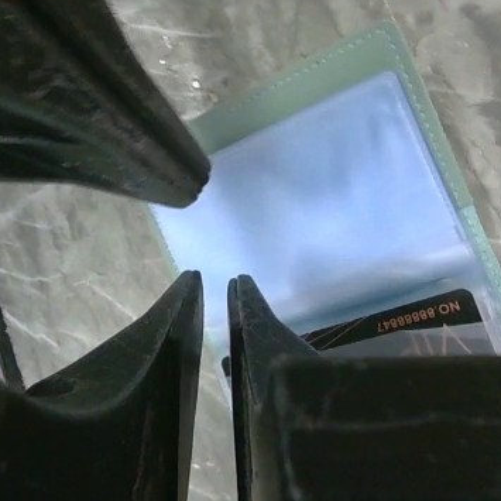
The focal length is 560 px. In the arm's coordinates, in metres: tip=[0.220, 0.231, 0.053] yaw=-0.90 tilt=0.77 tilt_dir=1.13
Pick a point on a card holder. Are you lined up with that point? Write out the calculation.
Card holder: pixel (333, 199)
Where the gripper would land if lowered straight down: (271, 246)
Gap right in the image ~ 0.020 m
Gap up in the image ~ 0.017 m
Image right, in the arm's axes = (cos(yaw), sin(yaw)) = (cos(-0.90), sin(-0.90)) = (0.622, -0.783)
Image up, in the arm's axes = (-sin(yaw), cos(yaw)) = (0.783, 0.622)
Move = gap right * image right + gap up * image up = 0.020 * (0.622, -0.783) + 0.017 * (0.783, 0.622) = (0.026, -0.005) m
Target = tip + move = (0.220, 0.231) + (0.026, -0.005) = (0.246, 0.226) m
Distance to move = sqrt(0.026**2 + (-0.005)**2) = 0.026 m
Lined up (within 0.02 m)? 0.026 >= 0.02, so no
